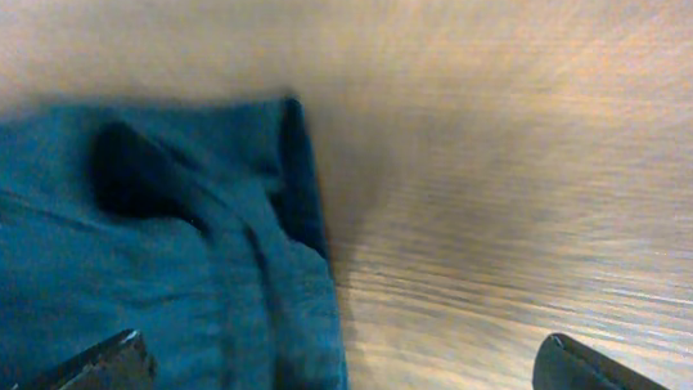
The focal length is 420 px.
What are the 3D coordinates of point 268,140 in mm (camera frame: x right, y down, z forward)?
(-32, -22, 170)

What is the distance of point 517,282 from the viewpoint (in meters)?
0.140

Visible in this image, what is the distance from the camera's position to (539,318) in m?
0.136

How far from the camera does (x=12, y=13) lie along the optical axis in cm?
22.7

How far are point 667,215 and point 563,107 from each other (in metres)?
0.047

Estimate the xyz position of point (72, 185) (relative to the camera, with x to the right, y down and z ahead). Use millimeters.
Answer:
(-126, -4, 189)

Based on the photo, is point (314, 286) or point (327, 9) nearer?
point (314, 286)

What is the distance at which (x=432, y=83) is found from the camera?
159 mm

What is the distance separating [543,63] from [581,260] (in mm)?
70

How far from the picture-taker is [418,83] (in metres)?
0.161

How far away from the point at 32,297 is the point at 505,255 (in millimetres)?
202

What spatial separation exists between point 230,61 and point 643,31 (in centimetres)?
15.8

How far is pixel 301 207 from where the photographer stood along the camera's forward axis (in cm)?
16.2

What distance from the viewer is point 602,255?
13.5 cm

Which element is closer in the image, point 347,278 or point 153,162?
point 347,278

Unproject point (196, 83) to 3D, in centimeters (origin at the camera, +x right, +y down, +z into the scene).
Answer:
(-6.8, -5.0, 18.7)

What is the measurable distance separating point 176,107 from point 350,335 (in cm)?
12.3

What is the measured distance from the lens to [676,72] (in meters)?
0.138

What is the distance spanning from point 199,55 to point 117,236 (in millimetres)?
88

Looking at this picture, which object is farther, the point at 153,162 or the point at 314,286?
the point at 153,162

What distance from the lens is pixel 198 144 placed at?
17.6cm
